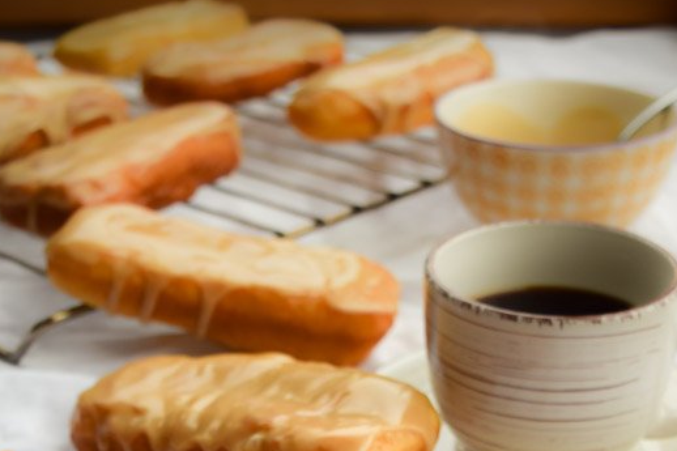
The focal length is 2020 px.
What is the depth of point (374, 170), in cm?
109.5
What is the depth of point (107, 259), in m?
0.887
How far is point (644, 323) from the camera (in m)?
0.739
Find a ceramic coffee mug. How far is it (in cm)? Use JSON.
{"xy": [563, 344], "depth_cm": 73.6}
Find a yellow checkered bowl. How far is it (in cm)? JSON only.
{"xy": [552, 149], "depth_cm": 92.0}
